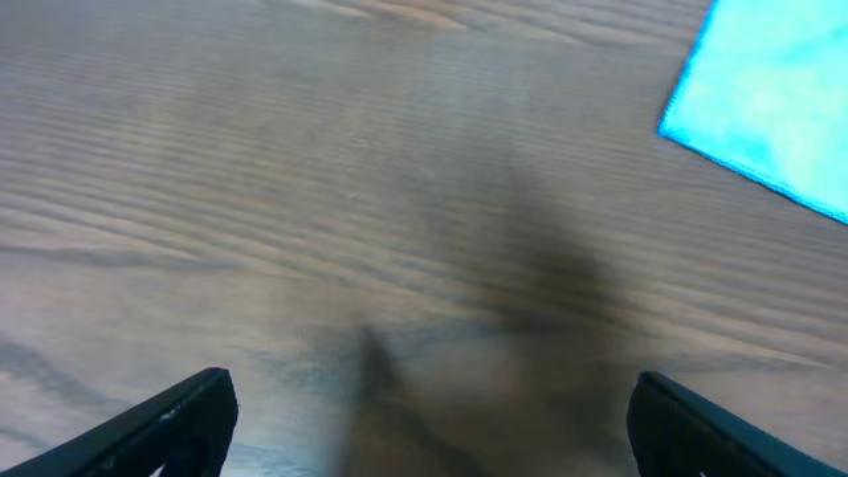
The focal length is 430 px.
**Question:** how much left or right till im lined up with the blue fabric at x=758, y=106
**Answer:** Probably 7.4 inches right.

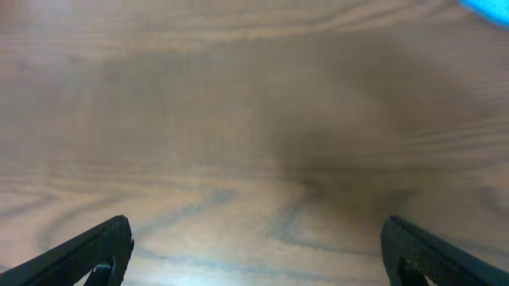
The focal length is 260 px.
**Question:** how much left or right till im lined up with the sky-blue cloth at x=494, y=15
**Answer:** Probably 9.7 inches right.

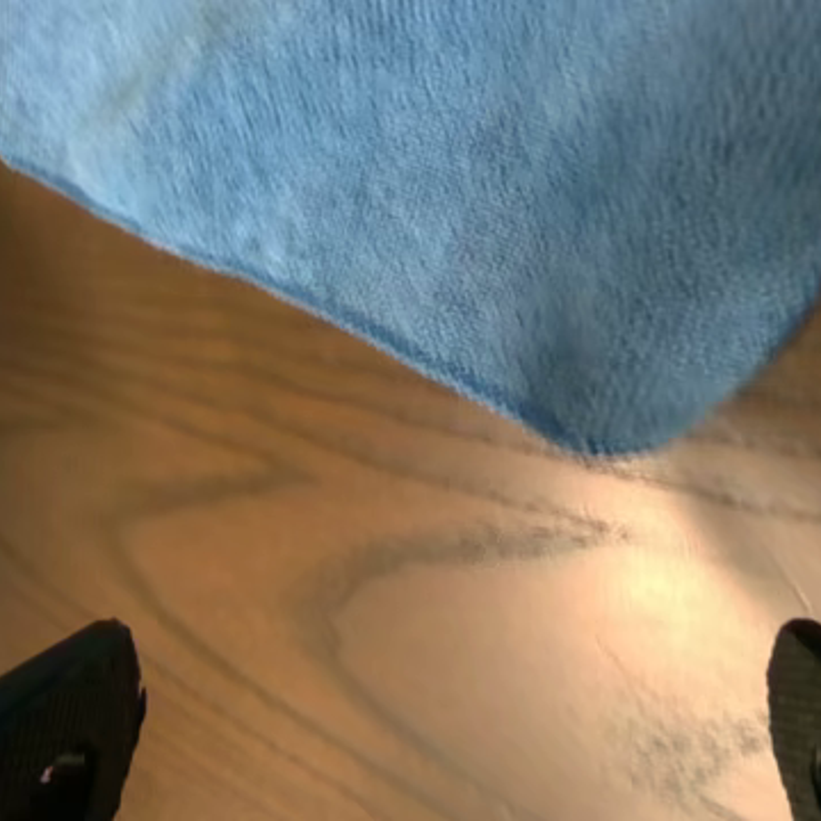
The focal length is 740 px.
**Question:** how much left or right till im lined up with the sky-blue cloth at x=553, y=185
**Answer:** Probably 0.8 inches right.

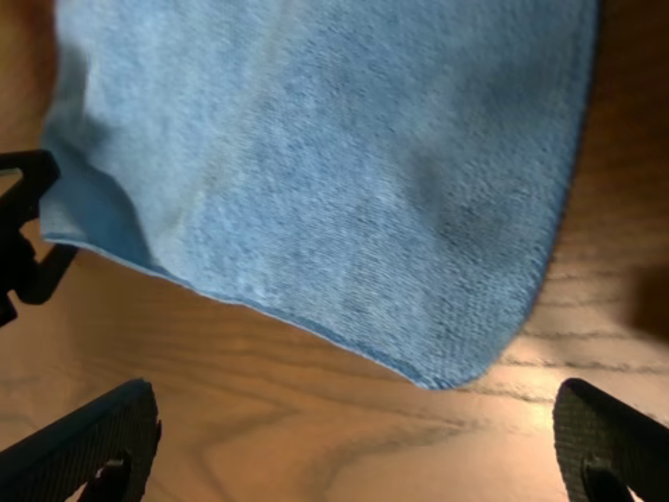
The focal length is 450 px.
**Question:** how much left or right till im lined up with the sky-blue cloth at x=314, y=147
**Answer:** Probably 0.5 inches left.

